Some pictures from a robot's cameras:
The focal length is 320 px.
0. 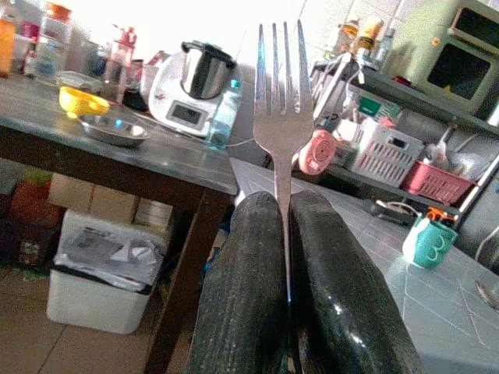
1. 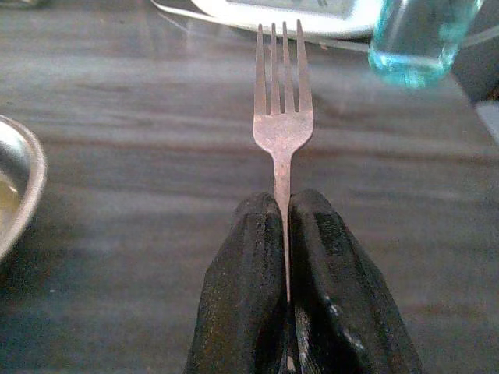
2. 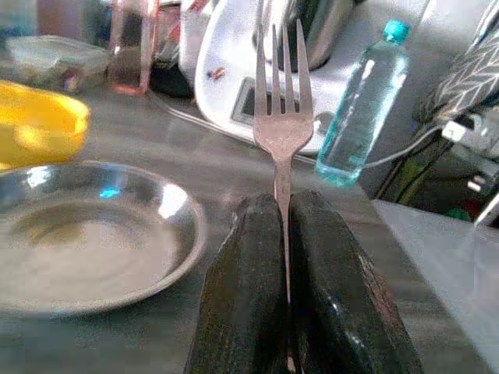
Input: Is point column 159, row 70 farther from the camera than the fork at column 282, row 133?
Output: yes
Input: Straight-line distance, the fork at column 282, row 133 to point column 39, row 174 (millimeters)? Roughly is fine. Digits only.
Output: 219
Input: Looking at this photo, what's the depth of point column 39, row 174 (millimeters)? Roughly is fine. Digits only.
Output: 247
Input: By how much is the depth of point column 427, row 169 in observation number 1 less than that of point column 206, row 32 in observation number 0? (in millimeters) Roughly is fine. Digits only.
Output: 1099
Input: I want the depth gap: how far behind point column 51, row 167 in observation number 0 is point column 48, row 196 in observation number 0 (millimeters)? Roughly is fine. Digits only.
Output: 473
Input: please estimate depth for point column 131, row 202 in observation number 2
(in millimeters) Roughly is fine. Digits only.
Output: 272
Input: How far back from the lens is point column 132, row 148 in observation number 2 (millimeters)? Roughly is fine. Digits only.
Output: 398
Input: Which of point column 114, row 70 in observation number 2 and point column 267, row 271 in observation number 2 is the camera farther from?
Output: point column 114, row 70 in observation number 2
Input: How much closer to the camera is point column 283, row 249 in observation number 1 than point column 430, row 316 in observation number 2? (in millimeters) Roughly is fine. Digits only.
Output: 198
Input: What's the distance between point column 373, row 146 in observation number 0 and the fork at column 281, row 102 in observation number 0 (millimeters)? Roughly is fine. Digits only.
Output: 1063
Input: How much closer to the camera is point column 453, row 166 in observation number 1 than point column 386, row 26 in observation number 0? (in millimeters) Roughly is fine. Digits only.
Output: 1190
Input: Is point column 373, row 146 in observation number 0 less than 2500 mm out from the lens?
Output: yes
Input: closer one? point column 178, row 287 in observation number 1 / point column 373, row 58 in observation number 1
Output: point column 178, row 287 in observation number 1
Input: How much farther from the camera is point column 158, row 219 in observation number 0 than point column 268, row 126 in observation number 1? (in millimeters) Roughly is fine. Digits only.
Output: 1158
